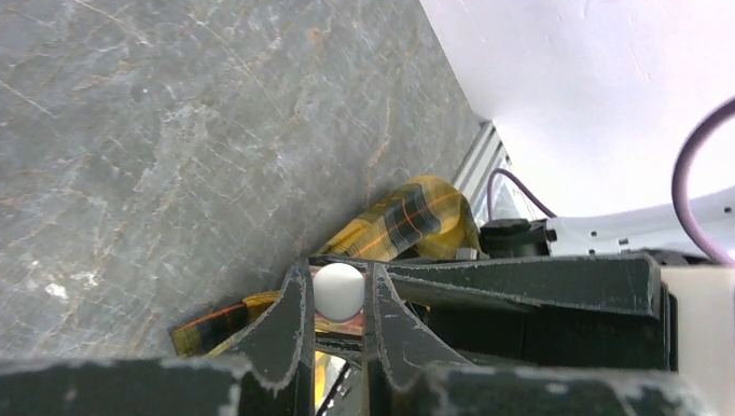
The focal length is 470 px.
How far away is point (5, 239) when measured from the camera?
10.22 inches

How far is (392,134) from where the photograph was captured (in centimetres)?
57.7

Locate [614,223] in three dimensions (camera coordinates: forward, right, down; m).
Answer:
(0.476, 0.248, 0.016)

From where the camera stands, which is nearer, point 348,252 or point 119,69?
point 119,69

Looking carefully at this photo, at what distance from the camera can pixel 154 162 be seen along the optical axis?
0.337 meters

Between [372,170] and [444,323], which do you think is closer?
[444,323]

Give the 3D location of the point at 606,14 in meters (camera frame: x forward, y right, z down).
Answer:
(0.633, 0.318, -0.258)

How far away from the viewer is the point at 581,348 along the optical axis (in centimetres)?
17.9

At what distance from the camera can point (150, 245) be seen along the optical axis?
1.063 ft

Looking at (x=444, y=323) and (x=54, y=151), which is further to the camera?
(x=54, y=151)

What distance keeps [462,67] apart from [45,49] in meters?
0.607

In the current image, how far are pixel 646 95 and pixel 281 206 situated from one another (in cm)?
55.7

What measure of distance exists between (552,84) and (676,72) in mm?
156

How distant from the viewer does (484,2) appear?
689mm

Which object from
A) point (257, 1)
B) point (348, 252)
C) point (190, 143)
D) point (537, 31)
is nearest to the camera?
point (190, 143)

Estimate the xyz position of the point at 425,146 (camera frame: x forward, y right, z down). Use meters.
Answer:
(0.629, 0.076, -0.083)

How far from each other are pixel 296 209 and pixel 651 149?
572 millimetres

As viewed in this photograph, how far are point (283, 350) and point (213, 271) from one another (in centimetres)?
30.0

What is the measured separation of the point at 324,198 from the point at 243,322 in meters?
0.164

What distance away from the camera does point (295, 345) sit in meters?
0.082

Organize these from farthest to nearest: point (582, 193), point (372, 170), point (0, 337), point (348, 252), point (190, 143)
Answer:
point (582, 193), point (372, 170), point (348, 252), point (190, 143), point (0, 337)

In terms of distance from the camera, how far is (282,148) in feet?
1.428

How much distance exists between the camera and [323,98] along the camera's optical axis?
19.27 inches
